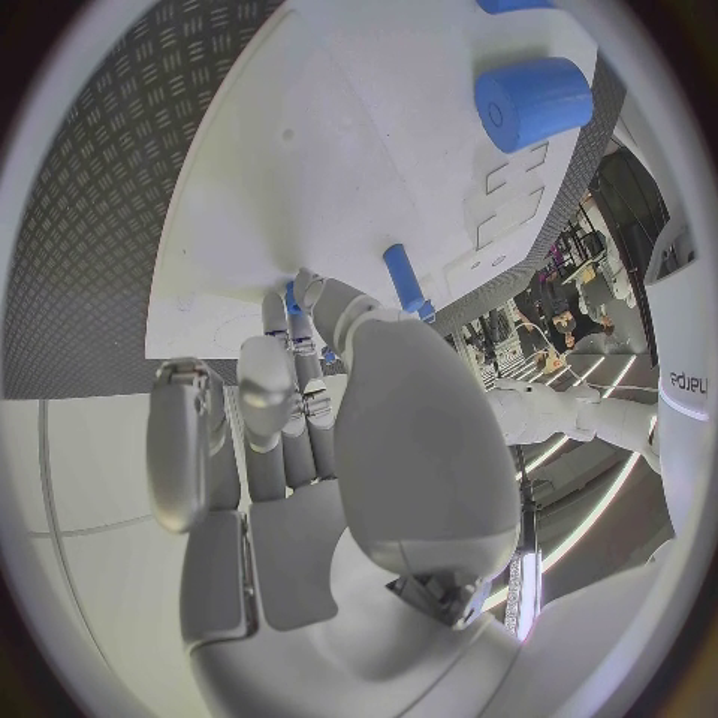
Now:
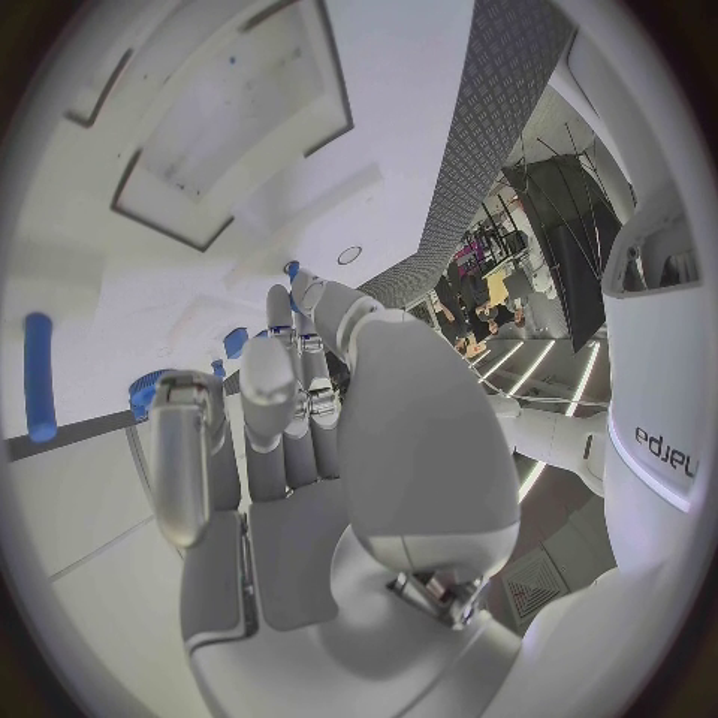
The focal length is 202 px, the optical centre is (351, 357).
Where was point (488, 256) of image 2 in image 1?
[567, 260]
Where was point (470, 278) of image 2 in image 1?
[548, 285]
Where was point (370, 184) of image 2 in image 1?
[519, 225]
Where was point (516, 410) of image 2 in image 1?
[597, 397]
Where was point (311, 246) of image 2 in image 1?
[489, 254]
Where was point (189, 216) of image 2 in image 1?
[485, 234]
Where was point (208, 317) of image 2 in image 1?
[424, 287]
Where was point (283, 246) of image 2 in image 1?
[481, 252]
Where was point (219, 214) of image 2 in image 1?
[489, 236]
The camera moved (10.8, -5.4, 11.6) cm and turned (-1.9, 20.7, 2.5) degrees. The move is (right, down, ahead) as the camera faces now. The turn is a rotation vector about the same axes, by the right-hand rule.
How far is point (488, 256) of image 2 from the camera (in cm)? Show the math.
In image 1: (567, 260)
Lens distortion: too large to triangulate
Depth by eye ≈ 233.1 cm
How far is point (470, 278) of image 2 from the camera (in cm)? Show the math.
In image 1: (548, 285)
Lens distortion: too large to triangulate
Depth by eye ≈ 235.8 cm
